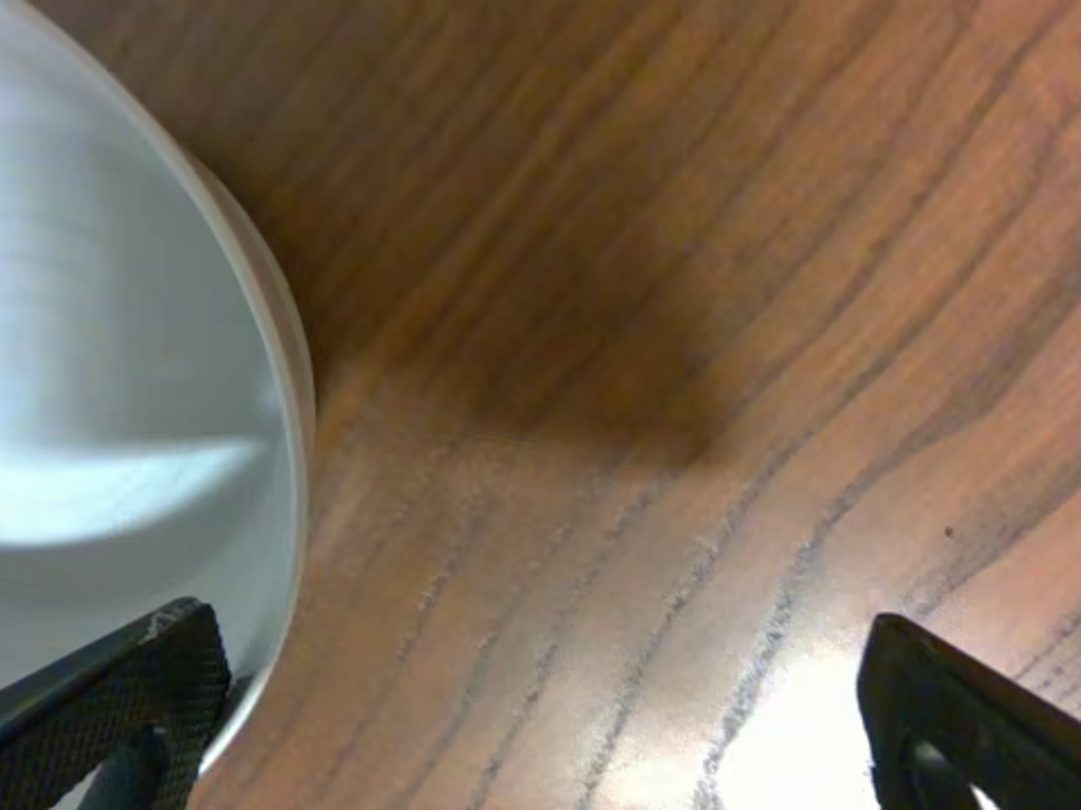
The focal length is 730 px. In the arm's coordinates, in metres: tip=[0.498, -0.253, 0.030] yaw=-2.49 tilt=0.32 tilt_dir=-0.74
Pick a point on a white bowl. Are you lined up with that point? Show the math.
White bowl: pixel (66, 397)
Spot straight below the gripper: (544, 571)
Gap right in the picture ≈ -0.084 m
Gap up in the picture ≈ 0.031 m
Picture right, in the arm's axes = (cos(yaw), sin(yaw)) = (cos(-2.49), sin(-2.49)) = (-0.795, -0.606)
Picture up, in the arm's axes = (-sin(yaw), cos(yaw)) = (0.606, -0.795)
Move = gap right × picture right + gap up × picture up = -0.084 × (-0.795, -0.606) + 0.031 × (0.606, -0.795) = (0.086, 0.026) m
Target = tip + move = (0.498, -0.253) + (0.086, 0.026) = (0.584, -0.227) m
Length of the move = √(0.086² + 0.026²) = 0.090 m
Lined up (within 0.02 m)? 0.090 ≥ 0.02, so no
